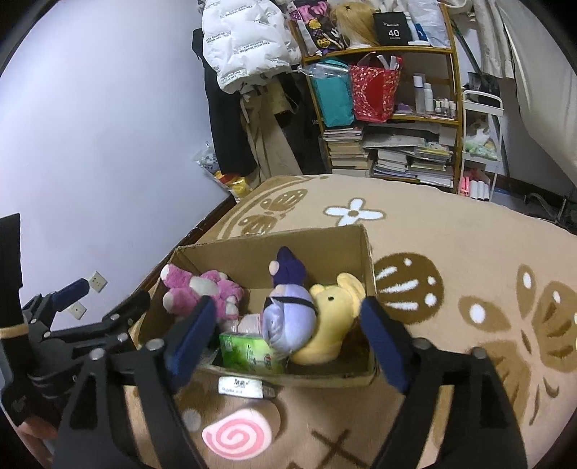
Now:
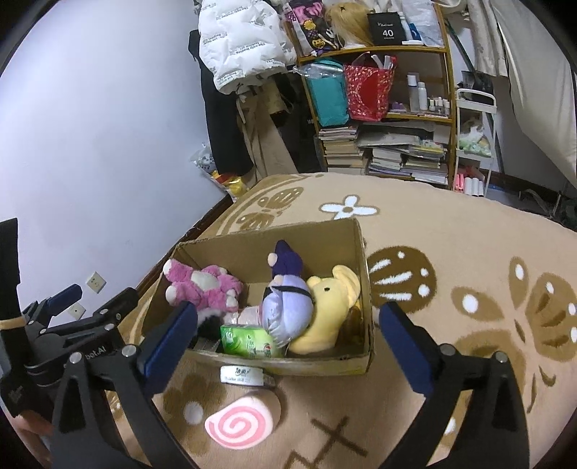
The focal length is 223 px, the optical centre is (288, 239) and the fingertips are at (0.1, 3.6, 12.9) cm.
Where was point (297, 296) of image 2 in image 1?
[299, 307]
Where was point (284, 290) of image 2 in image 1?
[286, 302]
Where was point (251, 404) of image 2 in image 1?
[250, 416]
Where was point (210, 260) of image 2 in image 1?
[209, 265]
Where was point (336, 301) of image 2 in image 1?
[340, 311]
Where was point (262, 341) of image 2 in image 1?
[262, 351]
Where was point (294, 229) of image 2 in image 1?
[297, 235]
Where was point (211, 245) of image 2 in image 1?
[211, 249]
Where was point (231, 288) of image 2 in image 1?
[231, 294]
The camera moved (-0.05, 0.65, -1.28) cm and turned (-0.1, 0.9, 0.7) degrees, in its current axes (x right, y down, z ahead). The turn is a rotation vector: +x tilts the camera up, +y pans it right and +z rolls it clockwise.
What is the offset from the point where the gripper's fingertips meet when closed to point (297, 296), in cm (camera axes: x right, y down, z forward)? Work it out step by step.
In image 1: (299, 307)
Lens distortion: too large to triangulate
Depth ≈ 20.1 cm
Right of the camera = (x - centre x) · depth / focal length = (297 - 288) · 20.1 / 223 = 0.8 cm
Down from the camera = (y - centre y) · depth / focal length = (296 - 239) · 20.1 / 223 = 5.1 cm
Offset = (right, down, depth) - fingertips = (0.8, 5.1, 20.1) - (0.1, 3.6, 12.9) = (0.7, 1.5, 7.2) cm
Between the fingers? no
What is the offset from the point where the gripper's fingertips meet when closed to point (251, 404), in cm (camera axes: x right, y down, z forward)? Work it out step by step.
In image 1: (250, 416)
Lens distortion: too large to triangulate
Depth ≈ 16.9 cm
Right of the camera ≈ -3.6 cm
Down from the camera ≈ 15.8 cm
Offset = (right, down, depth) - fingertips = (-3.6, 15.8, 16.9) - (0.1, 3.6, 12.9) = (-3.7, 12.2, 4.0) cm
Between the fingers? no
